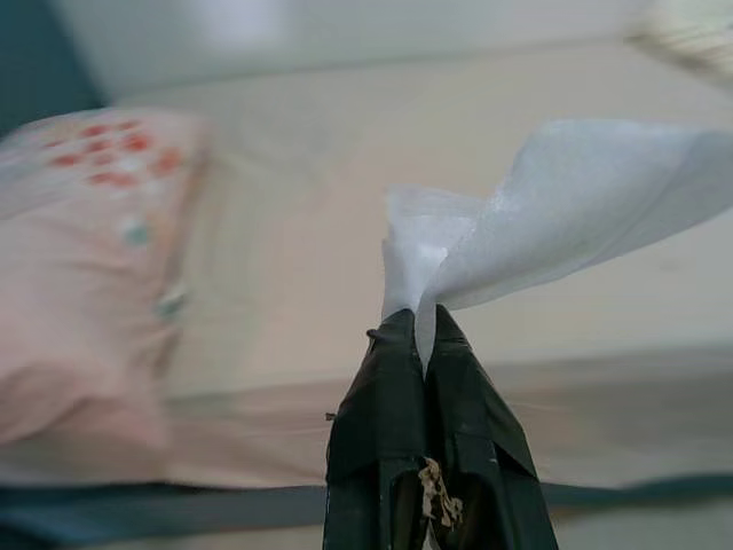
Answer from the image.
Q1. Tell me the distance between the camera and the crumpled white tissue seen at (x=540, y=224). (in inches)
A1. Looks like 3.3 inches.

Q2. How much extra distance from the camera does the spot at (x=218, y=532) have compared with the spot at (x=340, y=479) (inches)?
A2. 28.5 inches more distance.

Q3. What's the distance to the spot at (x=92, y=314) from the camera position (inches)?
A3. Its depth is about 16.1 inches.

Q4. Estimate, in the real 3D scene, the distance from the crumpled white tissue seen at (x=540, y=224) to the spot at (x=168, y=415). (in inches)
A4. About 18.6 inches apart.

